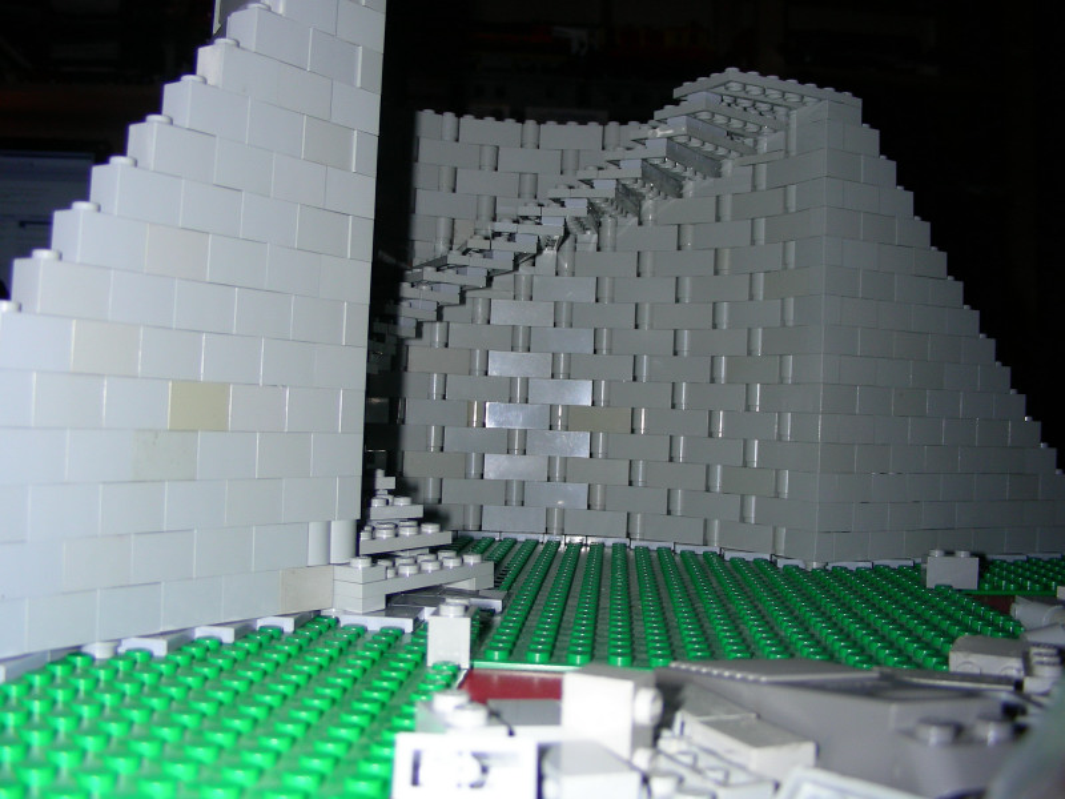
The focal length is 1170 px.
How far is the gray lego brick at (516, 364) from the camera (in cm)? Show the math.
Edges: (487, 364), (551, 365)
Real span: about 2.4 cm
Span in the image = sqrt((551 - 487)^2 + (365 - 364)^2) = 64 px
Depth = focal length * real span / span in the image = 1170 * 2.4 / 64 = 43.9 cm
